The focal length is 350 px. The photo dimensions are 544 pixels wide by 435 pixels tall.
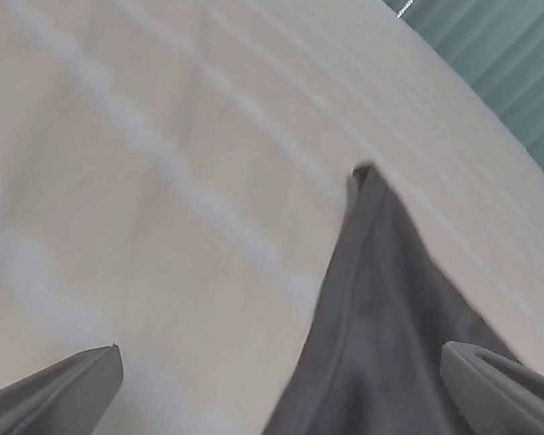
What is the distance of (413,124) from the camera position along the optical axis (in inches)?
14.52

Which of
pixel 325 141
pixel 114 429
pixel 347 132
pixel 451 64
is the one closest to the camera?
pixel 114 429

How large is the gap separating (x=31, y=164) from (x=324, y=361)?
0.13 metres

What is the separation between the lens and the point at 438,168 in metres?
0.34

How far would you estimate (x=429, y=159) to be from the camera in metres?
0.34

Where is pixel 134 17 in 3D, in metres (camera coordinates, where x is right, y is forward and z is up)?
(-0.089, 0.192, 0.126)

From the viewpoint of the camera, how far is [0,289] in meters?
0.09

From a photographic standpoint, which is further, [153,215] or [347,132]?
[347,132]

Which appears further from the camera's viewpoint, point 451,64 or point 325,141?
point 451,64

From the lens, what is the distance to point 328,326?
0.470 ft

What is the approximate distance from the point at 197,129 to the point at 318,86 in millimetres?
149

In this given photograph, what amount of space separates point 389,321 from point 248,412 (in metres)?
0.08

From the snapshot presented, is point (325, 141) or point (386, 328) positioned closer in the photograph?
point (386, 328)

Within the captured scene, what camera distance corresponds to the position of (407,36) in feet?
2.67

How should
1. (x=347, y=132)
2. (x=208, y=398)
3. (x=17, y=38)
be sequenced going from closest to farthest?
(x=208, y=398) → (x=17, y=38) → (x=347, y=132)

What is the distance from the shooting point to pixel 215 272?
135 millimetres

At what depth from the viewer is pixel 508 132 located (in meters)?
0.94

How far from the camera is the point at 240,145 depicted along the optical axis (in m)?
0.18

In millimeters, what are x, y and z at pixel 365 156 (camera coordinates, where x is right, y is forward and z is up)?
(71, 257, 46)

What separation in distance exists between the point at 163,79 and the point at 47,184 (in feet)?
0.30

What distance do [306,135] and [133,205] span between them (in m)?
0.13

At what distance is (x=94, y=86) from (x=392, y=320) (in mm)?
181

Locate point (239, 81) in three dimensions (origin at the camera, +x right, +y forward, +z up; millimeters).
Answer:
(-22, 217, 89)
